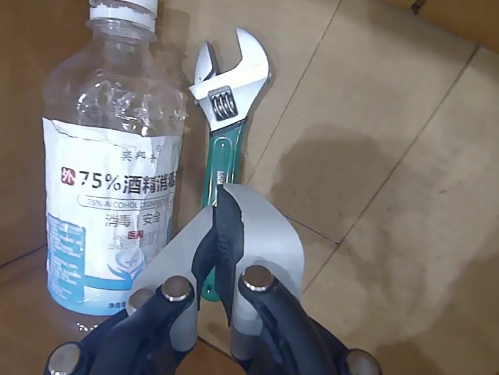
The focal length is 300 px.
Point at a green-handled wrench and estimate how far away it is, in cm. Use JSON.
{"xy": [224, 96], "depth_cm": 15.2}
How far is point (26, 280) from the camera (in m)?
0.189
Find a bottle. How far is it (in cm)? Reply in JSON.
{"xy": [113, 123], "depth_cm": 12.9}
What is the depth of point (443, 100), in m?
0.130
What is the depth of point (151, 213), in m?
0.149
